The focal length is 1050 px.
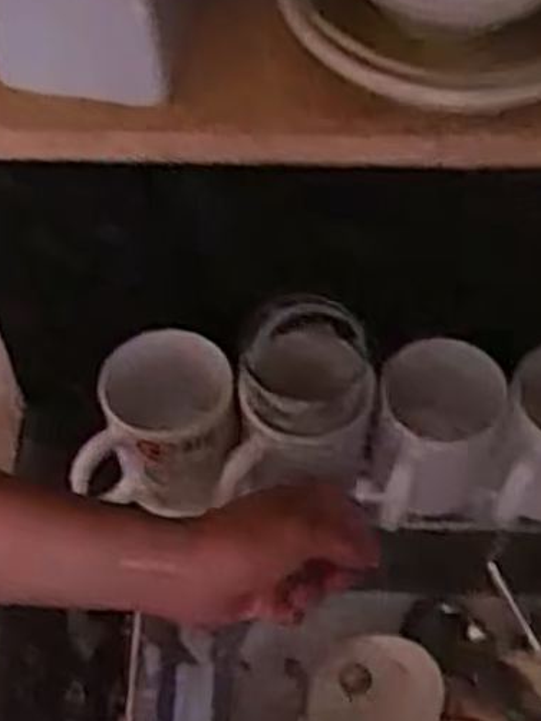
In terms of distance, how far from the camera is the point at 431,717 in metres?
0.667

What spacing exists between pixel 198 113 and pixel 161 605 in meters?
0.270

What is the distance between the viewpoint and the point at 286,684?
28.46 inches

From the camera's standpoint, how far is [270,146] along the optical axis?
15.49 inches

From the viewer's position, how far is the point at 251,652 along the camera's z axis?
74.0cm

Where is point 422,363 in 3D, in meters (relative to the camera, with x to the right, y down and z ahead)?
(0.091, 0.003, 0.642)

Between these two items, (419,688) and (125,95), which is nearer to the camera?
(125,95)

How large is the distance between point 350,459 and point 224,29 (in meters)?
0.334

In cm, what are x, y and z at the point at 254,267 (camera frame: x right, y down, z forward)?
(-1.0, -5.5, 64.2)

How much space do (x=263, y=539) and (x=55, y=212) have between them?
21.9 cm

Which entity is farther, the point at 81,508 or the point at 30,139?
the point at 81,508

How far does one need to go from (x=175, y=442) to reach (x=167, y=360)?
5.5 centimetres

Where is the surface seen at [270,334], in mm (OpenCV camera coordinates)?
(0, -14, 619)

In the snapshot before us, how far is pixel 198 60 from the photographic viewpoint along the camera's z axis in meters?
0.410

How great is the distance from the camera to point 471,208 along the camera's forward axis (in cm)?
61.6

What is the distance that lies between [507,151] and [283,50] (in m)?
0.094

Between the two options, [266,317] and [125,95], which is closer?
[125,95]

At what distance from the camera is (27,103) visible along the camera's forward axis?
39.8 cm

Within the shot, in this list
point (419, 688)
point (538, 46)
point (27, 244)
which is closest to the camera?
point (538, 46)

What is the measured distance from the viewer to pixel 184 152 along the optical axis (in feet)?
1.301

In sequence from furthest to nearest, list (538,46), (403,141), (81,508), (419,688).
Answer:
(419,688), (81,508), (403,141), (538,46)

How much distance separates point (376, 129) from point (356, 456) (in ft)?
1.073

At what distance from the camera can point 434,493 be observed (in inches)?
25.94
